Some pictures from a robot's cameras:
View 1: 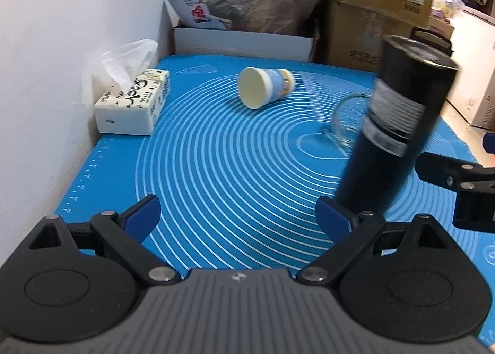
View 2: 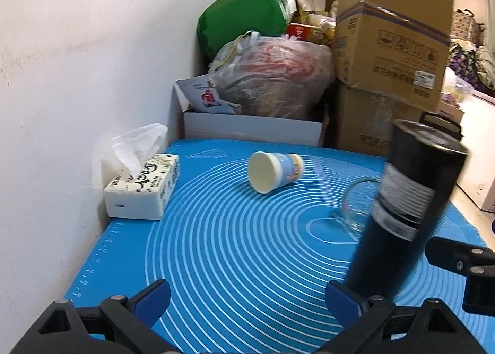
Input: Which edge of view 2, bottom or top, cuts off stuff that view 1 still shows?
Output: bottom
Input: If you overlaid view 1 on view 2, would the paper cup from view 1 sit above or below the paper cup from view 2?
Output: above
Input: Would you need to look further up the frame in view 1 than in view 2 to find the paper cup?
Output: yes
